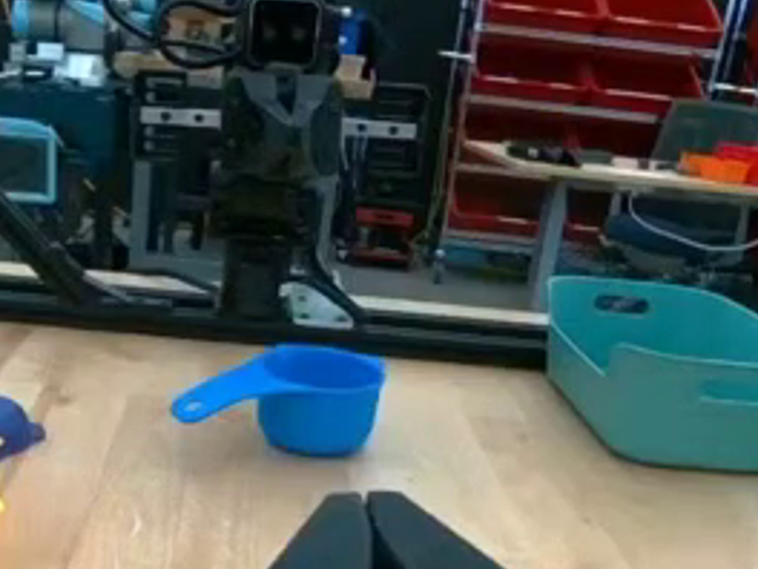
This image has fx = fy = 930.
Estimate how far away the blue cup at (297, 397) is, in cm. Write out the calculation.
Actual size ≈ 9.8 cm
Opposite edges: (214, 379), (374, 414)
Apparent size = √((374 - 214)² + (414 - 379)²) = 164 px
Distance = focal length · actual size / apparent size = 930 · 9.8 / 164 = 55.6 cm
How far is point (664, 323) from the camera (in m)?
0.73
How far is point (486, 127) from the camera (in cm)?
386.7
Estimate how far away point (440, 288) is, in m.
3.54
